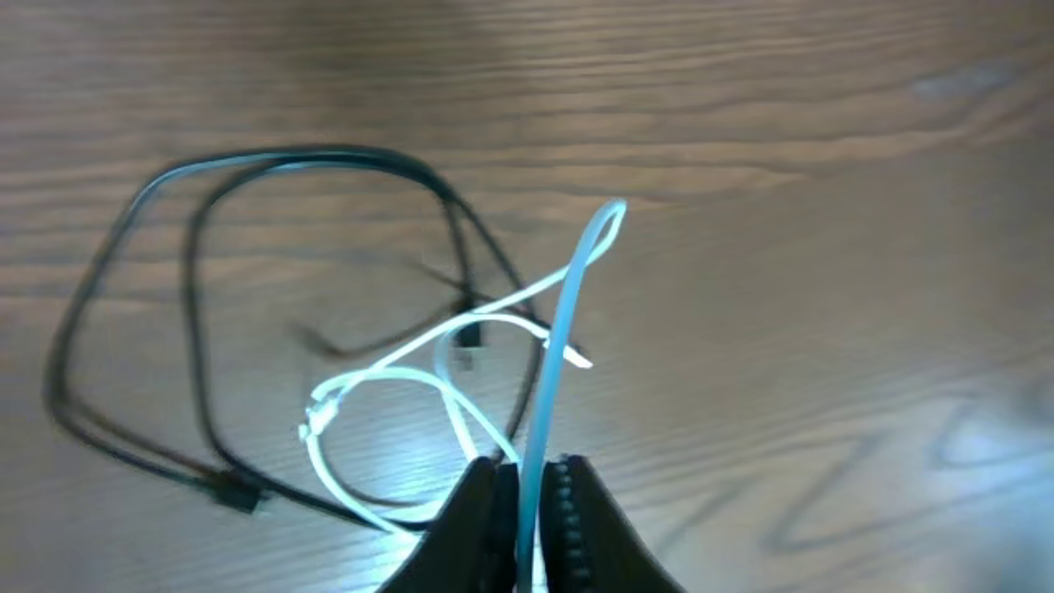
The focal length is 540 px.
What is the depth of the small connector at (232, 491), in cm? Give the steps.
True size ≈ 2.9 cm
Endpoints: (209, 476), (258, 508)
Size in pixels = sqrt((258 - 209)^2 + (508 - 476)^2) = 59 px
Depth = focal length * true size / size in pixels = 540 * 2.9 / 59 = 26.5 cm
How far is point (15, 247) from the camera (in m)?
0.24
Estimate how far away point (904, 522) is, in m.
0.37
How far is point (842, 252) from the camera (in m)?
0.35
